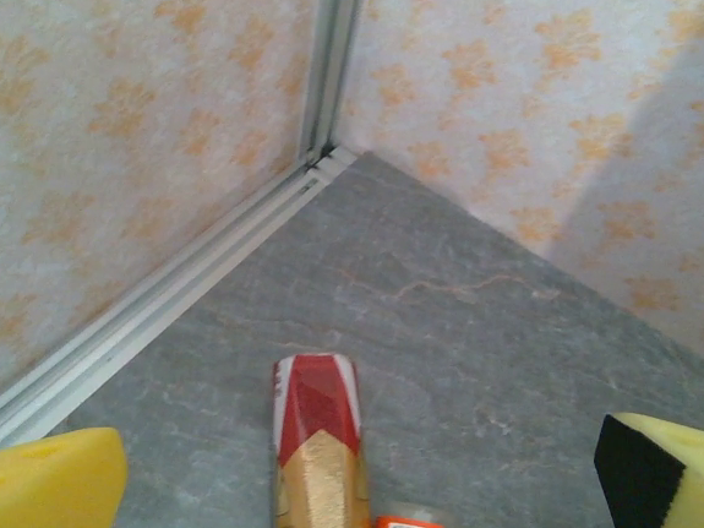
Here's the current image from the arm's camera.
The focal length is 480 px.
What's the camera depth reading for the spot at pixel 520,414?
(a) 1.82 m
(b) 3.69 m
(c) 0.44 m
(d) 0.90 m
-> c
Tell me the distance from the camera to the spot at pixel 475,181.
(a) 0.86 m
(b) 0.56 m
-> b
Which of these two is further from the camera: the spot at pixel 255,347, the spot at pixel 23,18?
(a) the spot at pixel 23,18
(b) the spot at pixel 255,347
-> b
The spot at pixel 372,77 and the spot at pixel 501,45: which is further from the camera?
(a) the spot at pixel 501,45
(b) the spot at pixel 372,77
-> b
depth from camera for the spot at pixel 87,319
(a) 0.87 m
(b) 0.46 m
(c) 0.24 m
(d) 1.63 m
-> b
Tell me the distance between the spot at pixel 23,18 and the spot at pixel 520,414.
(a) 0.47 m
(b) 0.23 m
-> a
What distance is there between the spot at pixel 501,45 and the spot at pixel 255,347?
(a) 0.72 m
(b) 0.36 m
-> b
